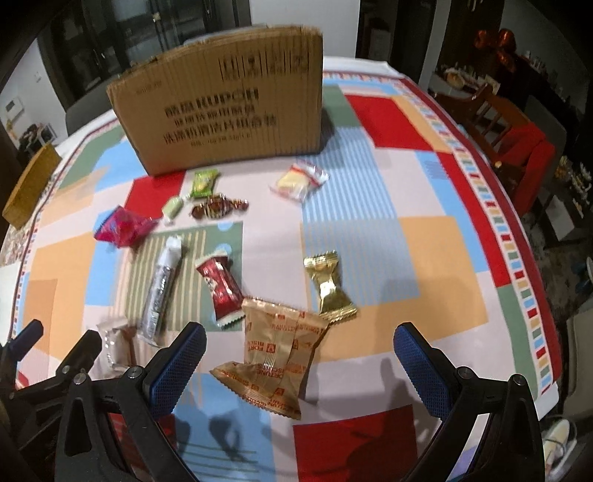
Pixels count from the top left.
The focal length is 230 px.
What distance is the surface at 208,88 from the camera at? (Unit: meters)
0.164 meters
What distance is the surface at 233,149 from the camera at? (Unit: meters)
0.239 meters
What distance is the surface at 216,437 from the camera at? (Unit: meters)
0.134 meters
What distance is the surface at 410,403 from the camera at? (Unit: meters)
0.143 meters
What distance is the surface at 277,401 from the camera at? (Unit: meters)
0.126 meters
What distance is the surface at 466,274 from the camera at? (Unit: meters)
0.192 meters
